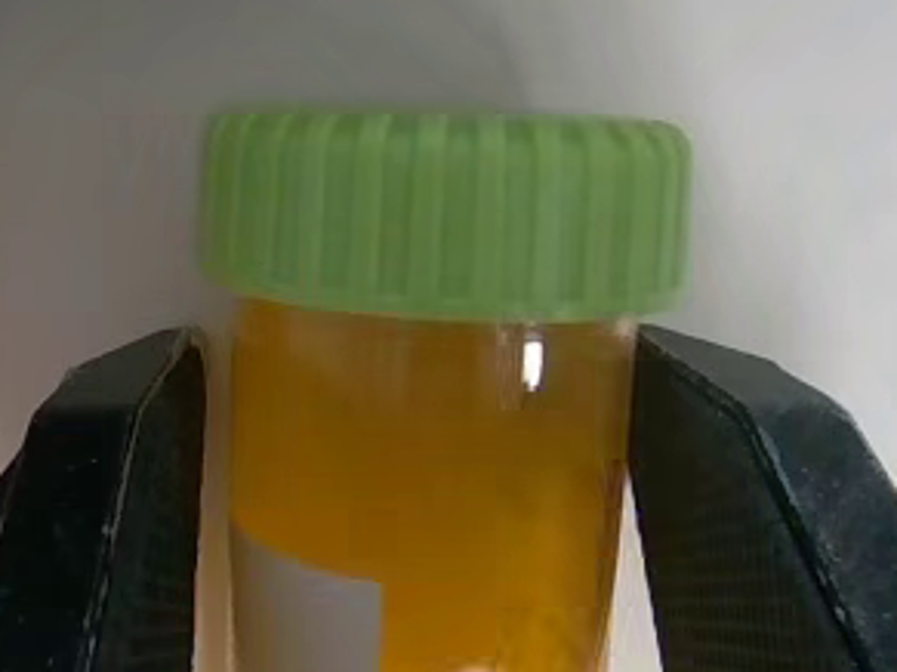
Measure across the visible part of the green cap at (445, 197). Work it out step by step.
Physical size ≈ 1.5 cm
Endpoints: (442, 319), (448, 115)
Size in pixels = √((448 − 442)² + (319 − 115)²) = 204 px
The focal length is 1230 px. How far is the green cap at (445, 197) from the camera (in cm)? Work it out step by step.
Depth = focal length × physical size / size in pixels = 1230 × 1.5 / 204 = 9.0 cm
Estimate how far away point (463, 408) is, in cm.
8.9
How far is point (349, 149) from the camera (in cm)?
8.7
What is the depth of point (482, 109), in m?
0.100
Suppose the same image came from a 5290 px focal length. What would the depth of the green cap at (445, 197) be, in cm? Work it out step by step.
Depth = focal length × physical size / size in pixels = 5290 × 1.5 / 204 = 38.9 cm
